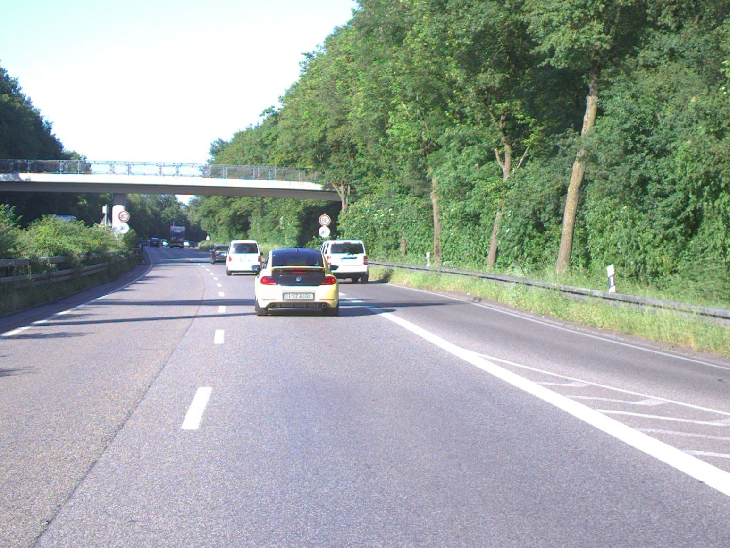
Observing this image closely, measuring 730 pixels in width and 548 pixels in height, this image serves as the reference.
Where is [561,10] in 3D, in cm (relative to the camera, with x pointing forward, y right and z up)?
(4089, 495, 661)

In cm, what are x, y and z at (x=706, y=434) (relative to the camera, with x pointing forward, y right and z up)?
(1375, 289, -135)

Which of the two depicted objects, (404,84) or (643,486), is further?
(404,84)

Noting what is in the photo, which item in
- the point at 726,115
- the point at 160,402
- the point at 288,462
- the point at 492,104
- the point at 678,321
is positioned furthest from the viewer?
the point at 492,104

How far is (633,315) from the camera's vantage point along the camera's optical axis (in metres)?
30.6

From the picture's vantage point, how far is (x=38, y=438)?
1263 cm

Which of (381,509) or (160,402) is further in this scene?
(160,402)

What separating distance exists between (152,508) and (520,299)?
1274 inches

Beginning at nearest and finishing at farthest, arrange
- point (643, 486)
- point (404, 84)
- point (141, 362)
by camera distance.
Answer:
point (643, 486) → point (141, 362) → point (404, 84)

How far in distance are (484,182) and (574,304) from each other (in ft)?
102

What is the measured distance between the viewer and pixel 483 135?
6384 cm

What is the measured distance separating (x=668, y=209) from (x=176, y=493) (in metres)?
28.8

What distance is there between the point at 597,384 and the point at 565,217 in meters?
34.1

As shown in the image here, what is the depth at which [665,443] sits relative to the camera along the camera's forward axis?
12.7 m

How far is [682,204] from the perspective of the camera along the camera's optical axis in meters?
36.2

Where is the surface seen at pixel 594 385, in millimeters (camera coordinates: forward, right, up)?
(18480, 2614, -1256)

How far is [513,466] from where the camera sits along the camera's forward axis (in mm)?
11404

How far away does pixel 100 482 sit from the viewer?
1040cm

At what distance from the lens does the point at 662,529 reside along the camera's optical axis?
8.92m

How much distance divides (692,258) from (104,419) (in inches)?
991

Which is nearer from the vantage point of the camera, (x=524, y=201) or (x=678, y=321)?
(x=678, y=321)

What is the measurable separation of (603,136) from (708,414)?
26820mm

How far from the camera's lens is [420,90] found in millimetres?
63974
